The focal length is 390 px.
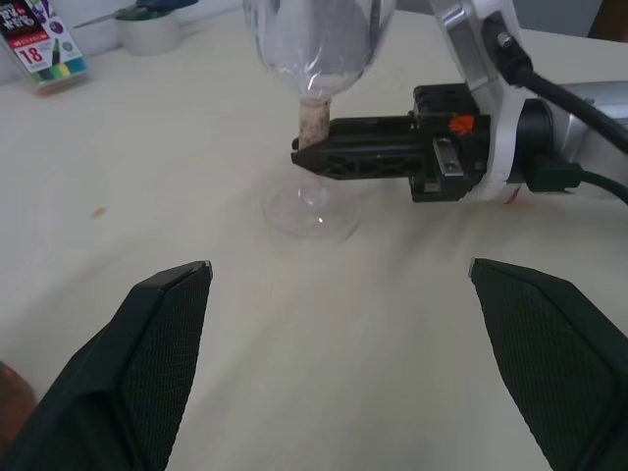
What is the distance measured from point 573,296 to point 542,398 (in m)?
0.020

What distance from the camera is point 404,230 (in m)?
0.257

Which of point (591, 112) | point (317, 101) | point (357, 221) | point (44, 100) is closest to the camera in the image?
point (591, 112)

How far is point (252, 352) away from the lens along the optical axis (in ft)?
0.646

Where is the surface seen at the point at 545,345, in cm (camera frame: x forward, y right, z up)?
(7.2, 4.4, -2.0)

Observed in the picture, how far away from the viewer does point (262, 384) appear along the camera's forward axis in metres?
0.184

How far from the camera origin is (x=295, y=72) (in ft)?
0.574

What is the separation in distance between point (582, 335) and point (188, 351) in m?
0.076

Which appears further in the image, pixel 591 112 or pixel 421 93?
pixel 421 93

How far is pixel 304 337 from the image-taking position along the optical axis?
0.203 m

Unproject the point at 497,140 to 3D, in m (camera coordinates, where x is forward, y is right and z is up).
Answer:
(0.187, 0.089, 0.048)

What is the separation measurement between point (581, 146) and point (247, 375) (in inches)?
7.92

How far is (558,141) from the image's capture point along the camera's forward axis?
0.639 feet

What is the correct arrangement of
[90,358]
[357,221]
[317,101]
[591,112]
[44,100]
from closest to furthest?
[90,358] → [591,112] → [317,101] → [357,221] → [44,100]

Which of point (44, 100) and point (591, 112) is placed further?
point (44, 100)

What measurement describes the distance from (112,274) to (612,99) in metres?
0.293

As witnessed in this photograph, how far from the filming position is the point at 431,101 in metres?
0.220

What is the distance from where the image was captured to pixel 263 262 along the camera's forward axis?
0.242 m

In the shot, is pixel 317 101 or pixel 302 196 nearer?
pixel 317 101

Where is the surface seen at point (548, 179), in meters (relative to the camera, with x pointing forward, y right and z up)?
(0.193, 0.118, 0.030)

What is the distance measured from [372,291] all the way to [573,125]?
132 mm

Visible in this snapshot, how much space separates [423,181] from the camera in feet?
0.713

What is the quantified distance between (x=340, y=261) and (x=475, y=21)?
0.142 metres
